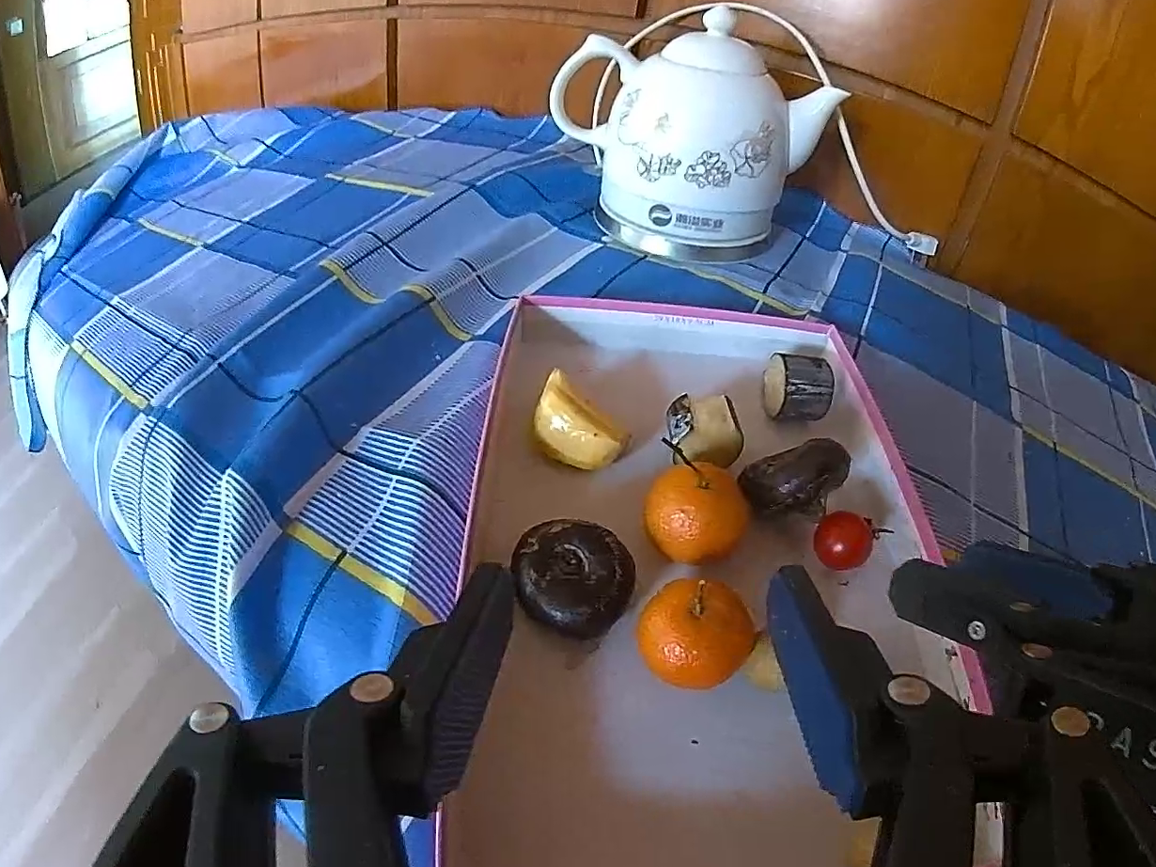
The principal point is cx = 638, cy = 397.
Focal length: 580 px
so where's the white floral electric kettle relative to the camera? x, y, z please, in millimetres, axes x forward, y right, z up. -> (374, 45, 202)
